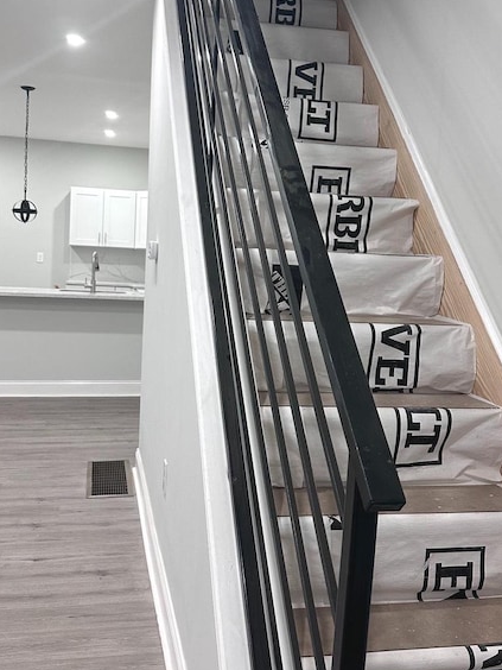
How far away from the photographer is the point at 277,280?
6.96ft

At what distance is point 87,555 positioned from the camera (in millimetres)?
2971

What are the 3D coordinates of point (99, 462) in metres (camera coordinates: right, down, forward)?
(-0.96, 0.80, 4.19)

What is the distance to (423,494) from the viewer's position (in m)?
1.80

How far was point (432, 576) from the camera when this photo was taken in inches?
64.4

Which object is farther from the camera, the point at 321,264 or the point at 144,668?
the point at 144,668

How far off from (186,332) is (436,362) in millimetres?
785

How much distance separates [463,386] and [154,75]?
8.02ft

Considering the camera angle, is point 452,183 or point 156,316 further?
point 156,316

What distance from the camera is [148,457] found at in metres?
3.31

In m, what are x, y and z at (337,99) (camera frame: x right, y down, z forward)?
(0.40, -1.09, 2.95)

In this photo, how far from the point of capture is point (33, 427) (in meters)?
4.94

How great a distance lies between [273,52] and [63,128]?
5.20 meters

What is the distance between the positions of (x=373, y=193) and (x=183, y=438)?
1297mm

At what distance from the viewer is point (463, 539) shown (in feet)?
5.46

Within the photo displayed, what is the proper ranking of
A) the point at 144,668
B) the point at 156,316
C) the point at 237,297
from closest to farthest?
the point at 237,297
the point at 144,668
the point at 156,316

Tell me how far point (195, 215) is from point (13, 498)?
87.7 inches

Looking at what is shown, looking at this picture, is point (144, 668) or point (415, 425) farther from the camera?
point (144, 668)

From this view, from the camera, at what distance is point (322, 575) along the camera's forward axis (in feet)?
4.94

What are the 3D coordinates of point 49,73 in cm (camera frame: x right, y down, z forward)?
(-171, -222, 539)

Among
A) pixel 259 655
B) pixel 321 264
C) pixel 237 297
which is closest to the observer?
pixel 321 264

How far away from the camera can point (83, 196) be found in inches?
316

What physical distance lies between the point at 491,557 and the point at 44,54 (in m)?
4.74
